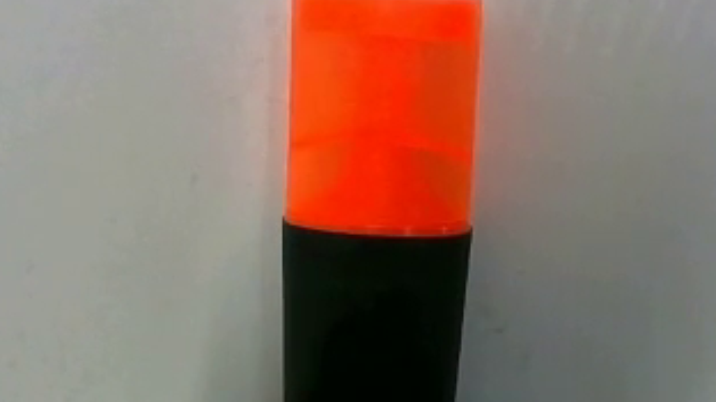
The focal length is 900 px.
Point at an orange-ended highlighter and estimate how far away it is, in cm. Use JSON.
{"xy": [384, 60], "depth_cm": 11.0}
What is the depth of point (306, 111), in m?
0.117
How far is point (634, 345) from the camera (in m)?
0.143
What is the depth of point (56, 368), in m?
0.151
